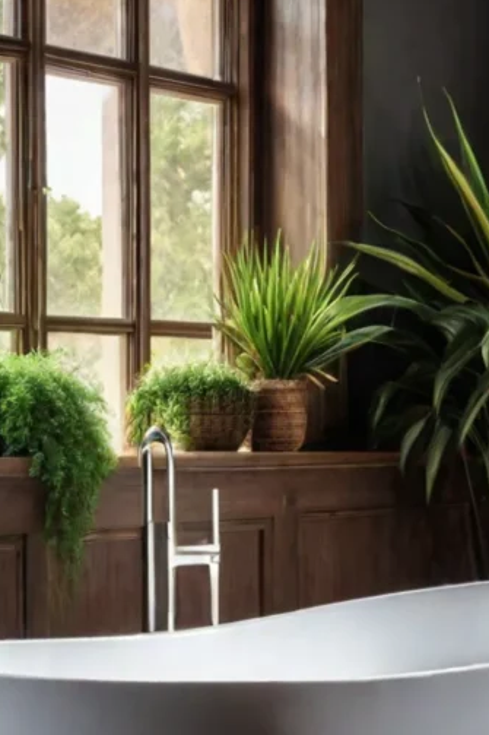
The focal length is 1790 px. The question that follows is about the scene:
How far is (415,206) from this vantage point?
483 centimetres

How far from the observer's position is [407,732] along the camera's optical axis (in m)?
2.78

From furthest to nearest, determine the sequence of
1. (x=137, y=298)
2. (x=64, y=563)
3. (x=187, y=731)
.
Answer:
(x=137, y=298) → (x=64, y=563) → (x=187, y=731)

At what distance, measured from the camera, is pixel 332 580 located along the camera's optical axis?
436 cm

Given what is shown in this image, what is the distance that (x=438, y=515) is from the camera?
4.70 meters

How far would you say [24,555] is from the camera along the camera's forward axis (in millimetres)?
3576

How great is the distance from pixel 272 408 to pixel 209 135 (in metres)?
0.79

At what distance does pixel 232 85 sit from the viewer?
4654 mm

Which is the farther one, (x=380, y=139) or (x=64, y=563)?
(x=380, y=139)

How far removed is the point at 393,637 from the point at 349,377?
0.96 metres

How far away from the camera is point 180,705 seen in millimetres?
2603

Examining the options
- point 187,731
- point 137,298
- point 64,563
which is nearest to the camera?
point 187,731

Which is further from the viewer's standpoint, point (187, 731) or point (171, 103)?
point (171, 103)

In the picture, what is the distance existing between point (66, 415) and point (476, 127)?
79.8 inches

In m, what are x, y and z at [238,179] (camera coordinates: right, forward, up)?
(-0.01, 4.67, 0.48)

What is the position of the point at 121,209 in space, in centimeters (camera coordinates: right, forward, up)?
(-29, 433, 37)

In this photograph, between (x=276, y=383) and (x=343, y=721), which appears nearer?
(x=343, y=721)

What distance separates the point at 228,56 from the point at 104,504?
142 centimetres

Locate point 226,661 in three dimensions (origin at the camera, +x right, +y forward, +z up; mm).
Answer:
(-36, 3540, -583)

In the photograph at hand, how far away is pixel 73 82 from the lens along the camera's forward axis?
4239 millimetres

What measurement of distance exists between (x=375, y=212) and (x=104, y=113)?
0.84 metres

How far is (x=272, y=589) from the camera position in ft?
13.8

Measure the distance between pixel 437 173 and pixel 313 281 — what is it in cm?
66
